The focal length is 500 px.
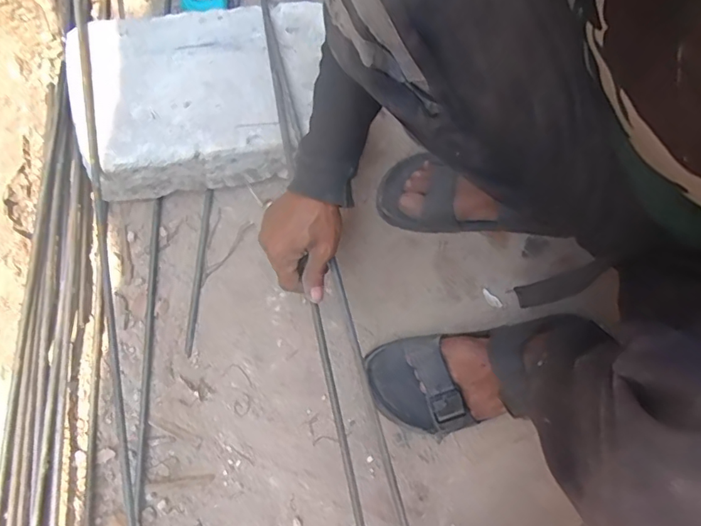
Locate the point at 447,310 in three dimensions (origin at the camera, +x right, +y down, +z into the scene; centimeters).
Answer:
(11.9, 6.0, 64.0)

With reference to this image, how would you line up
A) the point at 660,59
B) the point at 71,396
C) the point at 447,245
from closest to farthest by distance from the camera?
1. the point at 660,59
2. the point at 71,396
3. the point at 447,245

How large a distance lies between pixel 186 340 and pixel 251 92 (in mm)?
309

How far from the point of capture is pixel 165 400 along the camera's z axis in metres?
0.569

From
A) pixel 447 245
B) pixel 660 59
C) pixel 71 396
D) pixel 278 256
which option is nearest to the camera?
pixel 660 59

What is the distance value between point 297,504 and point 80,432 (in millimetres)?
259

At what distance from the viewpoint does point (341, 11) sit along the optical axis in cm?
33.7

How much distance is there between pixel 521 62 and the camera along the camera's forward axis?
36.3 cm

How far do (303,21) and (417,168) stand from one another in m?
0.234

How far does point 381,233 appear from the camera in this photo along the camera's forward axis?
65.7 centimetres

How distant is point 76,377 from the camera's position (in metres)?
0.554

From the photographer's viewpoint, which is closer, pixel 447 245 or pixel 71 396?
pixel 71 396

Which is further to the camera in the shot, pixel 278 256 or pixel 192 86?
pixel 192 86

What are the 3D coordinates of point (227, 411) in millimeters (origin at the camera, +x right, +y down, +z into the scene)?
(-147, 176, 577)

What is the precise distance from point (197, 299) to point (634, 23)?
0.504 metres

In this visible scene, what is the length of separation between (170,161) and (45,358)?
263 millimetres

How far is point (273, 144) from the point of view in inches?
22.61

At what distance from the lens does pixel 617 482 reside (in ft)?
0.710

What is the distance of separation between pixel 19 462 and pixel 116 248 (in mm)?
263

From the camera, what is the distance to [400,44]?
329mm

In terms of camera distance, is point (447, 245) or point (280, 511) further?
point (447, 245)

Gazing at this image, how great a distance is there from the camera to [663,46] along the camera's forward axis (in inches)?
9.92

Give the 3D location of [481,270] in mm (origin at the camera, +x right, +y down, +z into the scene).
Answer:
(165, 10, 654)
